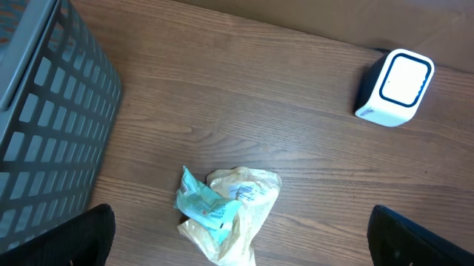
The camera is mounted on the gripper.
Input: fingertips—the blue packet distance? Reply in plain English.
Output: Looks like 29.7 centimeters.
